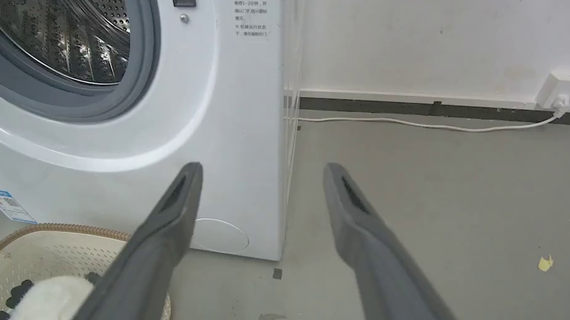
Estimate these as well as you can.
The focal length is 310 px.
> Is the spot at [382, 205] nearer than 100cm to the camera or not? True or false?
true
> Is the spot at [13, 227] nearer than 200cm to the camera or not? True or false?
true
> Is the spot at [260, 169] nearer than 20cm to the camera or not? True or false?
false
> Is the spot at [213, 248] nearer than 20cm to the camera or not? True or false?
false
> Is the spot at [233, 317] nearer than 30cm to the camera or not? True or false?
false
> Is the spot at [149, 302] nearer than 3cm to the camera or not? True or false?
false
